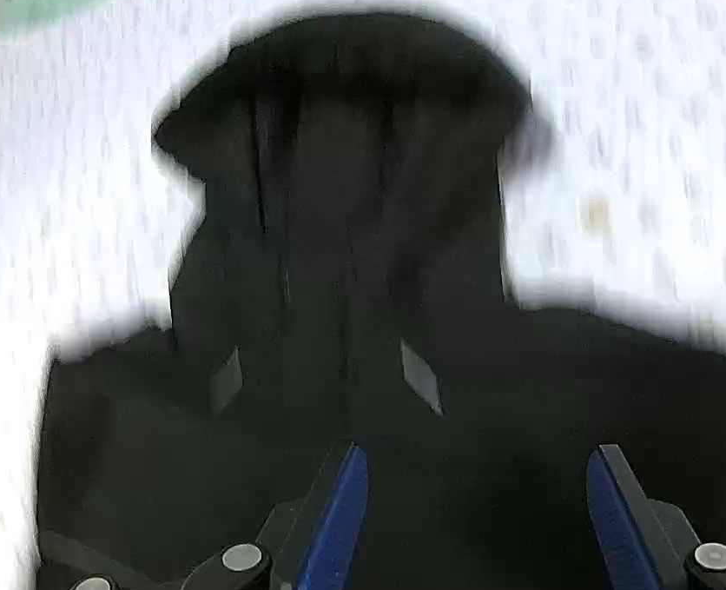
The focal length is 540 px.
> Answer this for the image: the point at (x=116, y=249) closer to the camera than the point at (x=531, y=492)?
no
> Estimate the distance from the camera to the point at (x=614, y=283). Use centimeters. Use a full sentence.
The estimated depth of the point at (x=614, y=283) from the camera is 29.1 cm.
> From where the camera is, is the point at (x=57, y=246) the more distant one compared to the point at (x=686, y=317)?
yes
